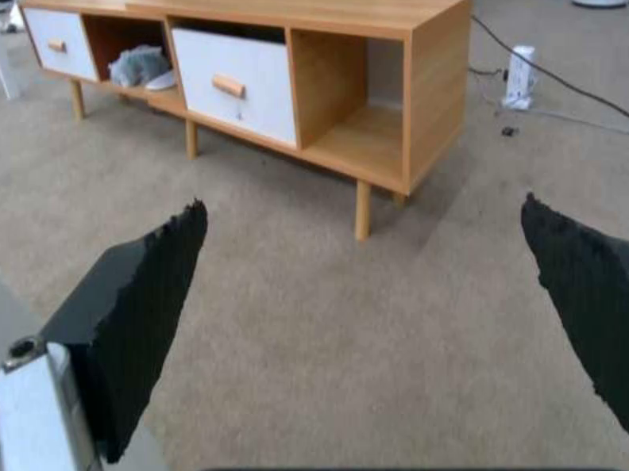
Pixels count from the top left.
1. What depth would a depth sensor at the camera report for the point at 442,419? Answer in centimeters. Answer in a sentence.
The camera is separated from the point at 442,419 by 60.7 cm.
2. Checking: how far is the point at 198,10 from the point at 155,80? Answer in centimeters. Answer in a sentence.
A straight line from the point at 198,10 to the point at 155,80 would be 43.4 cm long.
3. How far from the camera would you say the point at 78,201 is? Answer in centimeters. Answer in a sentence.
The camera is separated from the point at 78,201 by 122.5 cm.
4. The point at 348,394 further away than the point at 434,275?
Nope.
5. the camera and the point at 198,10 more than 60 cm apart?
Yep.
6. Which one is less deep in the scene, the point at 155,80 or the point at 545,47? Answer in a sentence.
Of the point at 545,47 and the point at 155,80, the one nearer the lens is the point at 155,80.
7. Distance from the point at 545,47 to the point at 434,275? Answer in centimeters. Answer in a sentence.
The point at 434,275 and the point at 545,47 sit about 157.4 cm from each other.
